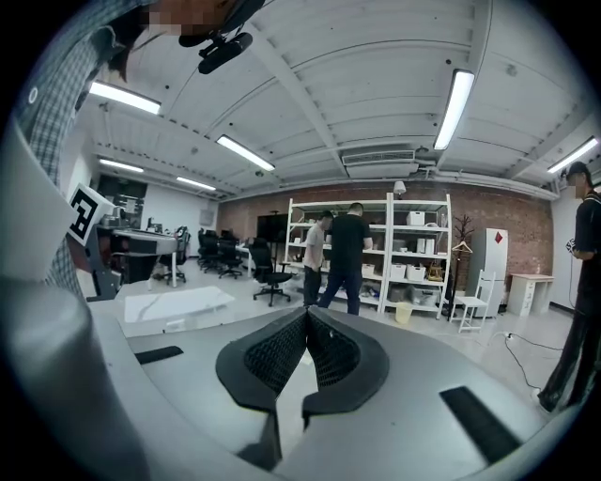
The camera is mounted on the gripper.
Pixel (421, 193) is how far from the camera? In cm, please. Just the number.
231
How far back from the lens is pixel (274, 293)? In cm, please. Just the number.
242
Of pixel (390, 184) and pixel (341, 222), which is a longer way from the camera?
pixel (390, 184)
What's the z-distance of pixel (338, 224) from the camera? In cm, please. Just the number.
156
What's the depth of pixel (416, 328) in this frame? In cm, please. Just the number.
150
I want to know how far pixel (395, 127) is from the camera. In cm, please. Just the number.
157
